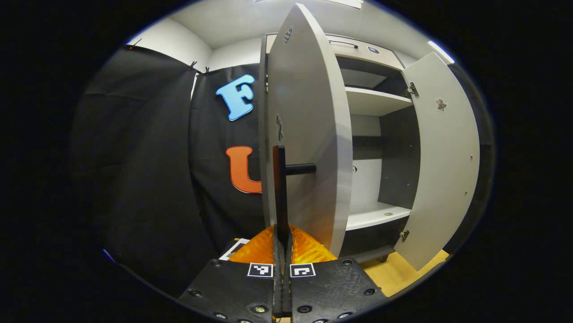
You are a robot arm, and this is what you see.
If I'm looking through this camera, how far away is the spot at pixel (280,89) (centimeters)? Depth: 20.6cm.
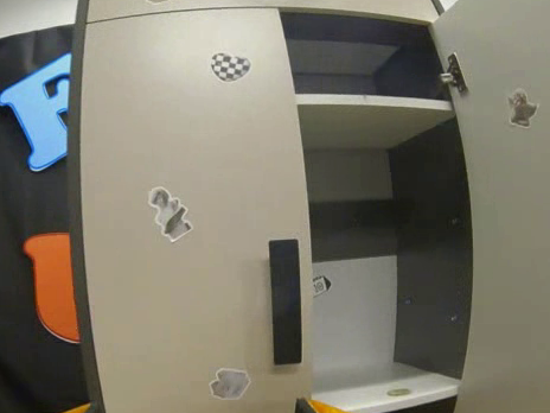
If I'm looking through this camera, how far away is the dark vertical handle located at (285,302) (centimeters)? Depth: 38.1cm.
